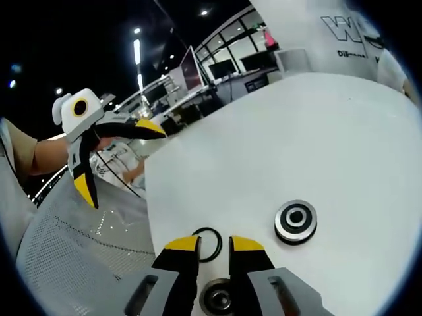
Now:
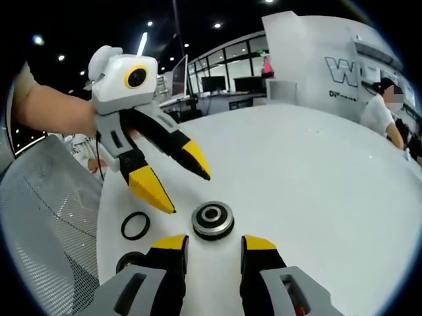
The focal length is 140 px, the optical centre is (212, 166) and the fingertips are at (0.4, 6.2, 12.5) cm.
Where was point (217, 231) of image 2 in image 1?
[303, 235]
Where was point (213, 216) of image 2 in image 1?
[299, 219]
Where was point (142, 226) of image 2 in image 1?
[215, 243]
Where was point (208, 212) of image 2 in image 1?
[293, 216]
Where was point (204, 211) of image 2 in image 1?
[288, 214]
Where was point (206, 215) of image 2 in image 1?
[291, 219]
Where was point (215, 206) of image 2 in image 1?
[298, 207]
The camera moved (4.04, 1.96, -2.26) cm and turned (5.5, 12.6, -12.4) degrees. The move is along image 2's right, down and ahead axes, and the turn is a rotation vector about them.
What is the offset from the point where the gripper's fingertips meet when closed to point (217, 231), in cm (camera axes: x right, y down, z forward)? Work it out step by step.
In image 1: (303, 235)
Lens distortion: too large to triangulate
Depth ~ 11.8 cm
Right of the camera ~ 0.4 cm
Down from the camera ~ 5.8 cm
From the fingertips = (right, down, depth) - fingertips = (0.4, 5.8, 11.8) - (0.4, 6.2, 12.5) = (0.0, -0.4, -0.7) cm
If I closed now, would that point be between the fingertips? yes
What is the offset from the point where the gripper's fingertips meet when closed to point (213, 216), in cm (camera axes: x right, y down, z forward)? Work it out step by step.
In image 1: (299, 219)
Lens distortion: too large to triangulate
Depth ~ 13.2 cm
Right of the camera ~ 0.0 cm
Down from the camera ~ 4.9 cm
From the fingertips = (right, down, depth) - fingertips = (0.0, 4.9, 13.2) - (0.4, 6.2, 12.5) = (-0.4, -1.3, 0.7) cm
If I closed now, would that point be between the fingertips? maybe
